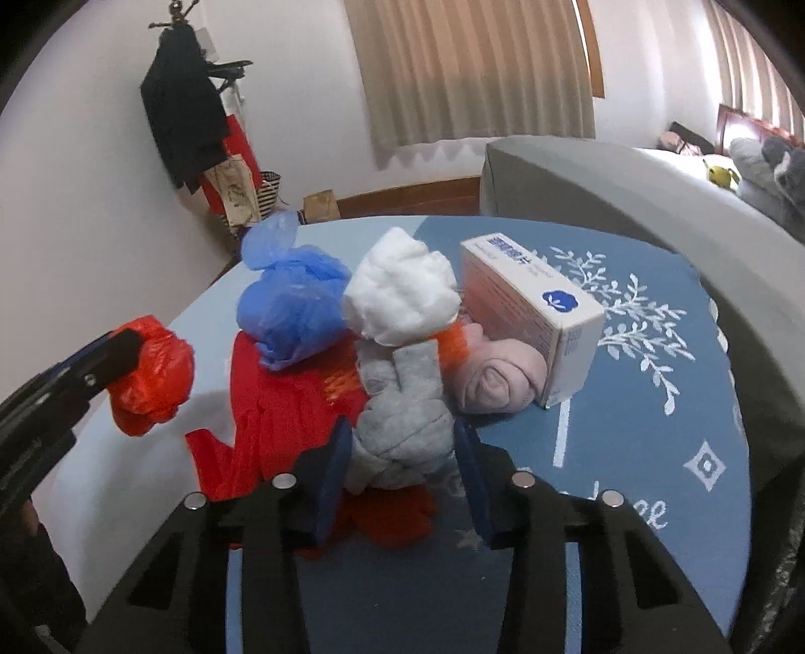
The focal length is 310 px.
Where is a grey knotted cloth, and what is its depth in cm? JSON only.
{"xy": [403, 433], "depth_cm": 10.9}
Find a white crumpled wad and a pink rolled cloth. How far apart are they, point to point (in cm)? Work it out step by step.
White crumpled wad: at (403, 297), depth ~ 11.1 cm
Pink rolled cloth: at (498, 383), depth ~ 12.4 cm
Difference in the image plane ~ 5.2 cm
Depth difference = 12.4 - 11.1 = 1.3 cm
Distance = sqrt(difference in the image plane**2 + depth difference**2) = sqrt(5.2**2 + 1.3**2) = 5.4 cm
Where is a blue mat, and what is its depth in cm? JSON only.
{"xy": [629, 403], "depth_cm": 14.1}
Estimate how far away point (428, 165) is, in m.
1.82
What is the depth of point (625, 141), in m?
1.56
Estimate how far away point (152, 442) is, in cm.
18.1
